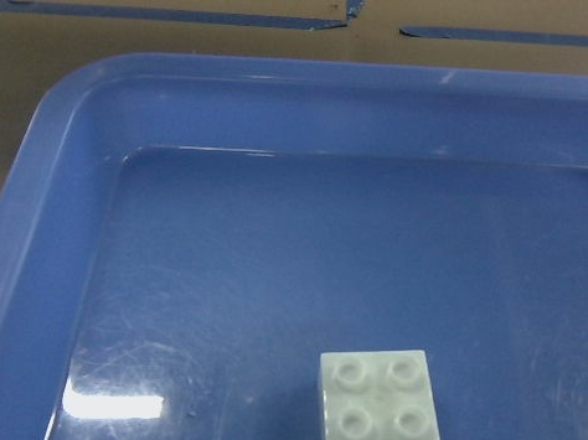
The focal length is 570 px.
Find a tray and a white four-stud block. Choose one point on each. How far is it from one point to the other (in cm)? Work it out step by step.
Tray: pixel (210, 222), depth ≈ 22.3 cm
White four-stud block: pixel (376, 393), depth ≈ 16.6 cm
Difference in the image plane ≈ 8.2 cm
Depth difference = 22.3 - 16.6 = 5.7 cm
Straight-line distance = √(difference in the image plane² + depth difference²) = √(8.2² + 5.7²) = 10.0 cm
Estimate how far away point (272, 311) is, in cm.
20.3
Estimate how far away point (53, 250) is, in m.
0.191
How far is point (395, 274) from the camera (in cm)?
21.4
